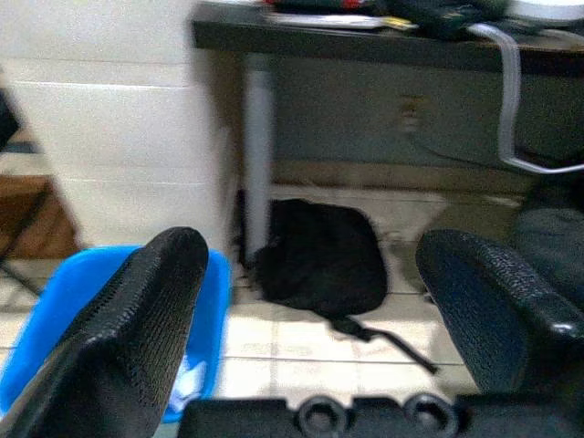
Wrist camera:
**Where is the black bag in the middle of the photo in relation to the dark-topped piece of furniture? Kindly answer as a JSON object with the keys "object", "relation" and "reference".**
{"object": "black bag", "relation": "under", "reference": "dark-topped table"}

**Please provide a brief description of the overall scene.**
The photo shows an indoor area with a pale tiled floor, where a black bag lies beneath a dark-topped table and a blue container stands to the left. Various items and a pale cable are on the tabletop, and a white panelled unit stands at the upper left. Two dark gripper fingers extend into view from the bottom of the photo.

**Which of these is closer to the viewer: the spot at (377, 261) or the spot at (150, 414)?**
That would be the spot at (150, 414).

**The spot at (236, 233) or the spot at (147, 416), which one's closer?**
That would be the spot at (147, 416).

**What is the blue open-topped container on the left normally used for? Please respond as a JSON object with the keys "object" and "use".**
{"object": "blue open-topped container", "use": "holding or storing items"}

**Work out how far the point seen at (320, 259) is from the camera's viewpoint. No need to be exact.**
0.94m or so.

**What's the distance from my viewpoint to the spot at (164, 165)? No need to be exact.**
I'd estimate 0.60m.

